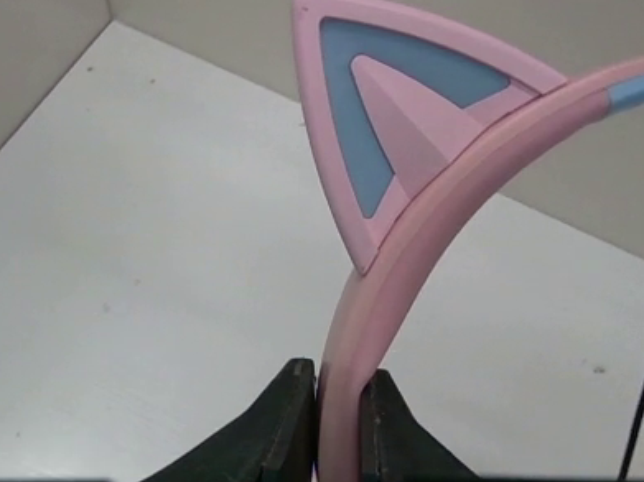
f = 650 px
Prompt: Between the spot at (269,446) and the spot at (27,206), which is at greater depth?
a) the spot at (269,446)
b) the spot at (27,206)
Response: b

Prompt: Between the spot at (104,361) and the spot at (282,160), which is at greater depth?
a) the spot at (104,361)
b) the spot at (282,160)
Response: b

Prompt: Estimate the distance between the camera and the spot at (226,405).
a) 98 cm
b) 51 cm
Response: b

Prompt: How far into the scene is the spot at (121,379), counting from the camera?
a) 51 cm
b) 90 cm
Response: a

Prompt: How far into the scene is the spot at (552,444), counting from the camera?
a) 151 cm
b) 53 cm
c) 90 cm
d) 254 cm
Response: b

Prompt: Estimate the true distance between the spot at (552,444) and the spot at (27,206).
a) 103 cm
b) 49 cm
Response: b

